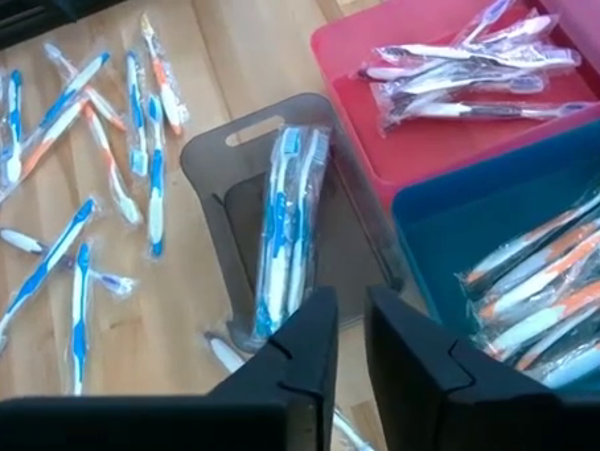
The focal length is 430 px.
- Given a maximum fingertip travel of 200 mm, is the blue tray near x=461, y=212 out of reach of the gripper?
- Yes.
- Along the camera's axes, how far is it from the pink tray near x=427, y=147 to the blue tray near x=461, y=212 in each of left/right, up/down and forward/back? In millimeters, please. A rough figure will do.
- 24 mm to the right / 65 mm down / 29 mm back.
